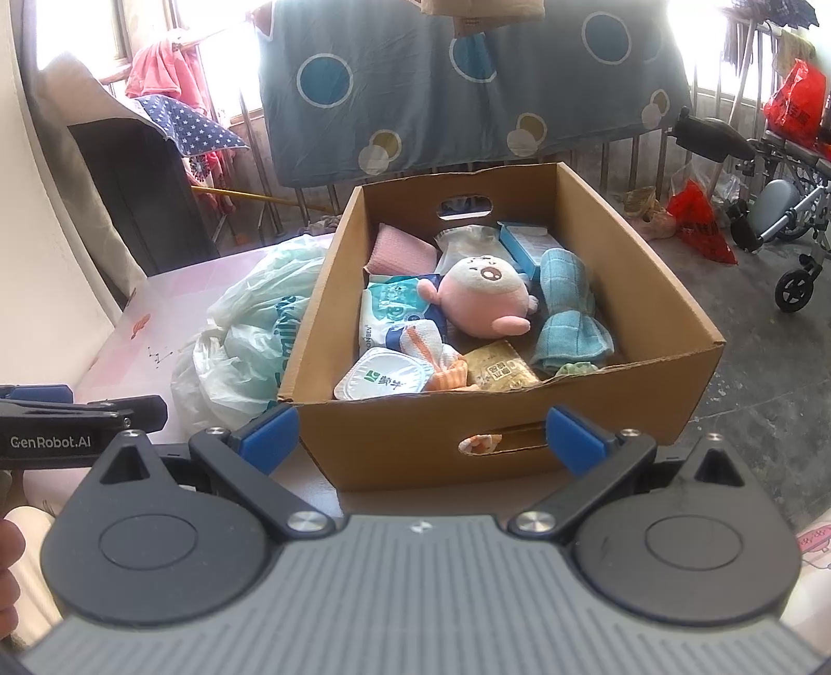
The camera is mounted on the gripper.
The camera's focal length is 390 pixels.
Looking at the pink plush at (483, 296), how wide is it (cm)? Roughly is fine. 10 cm
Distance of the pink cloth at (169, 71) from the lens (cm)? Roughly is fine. 109 cm
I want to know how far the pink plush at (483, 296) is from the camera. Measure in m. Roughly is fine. 0.37 m
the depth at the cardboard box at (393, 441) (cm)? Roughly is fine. 25 cm
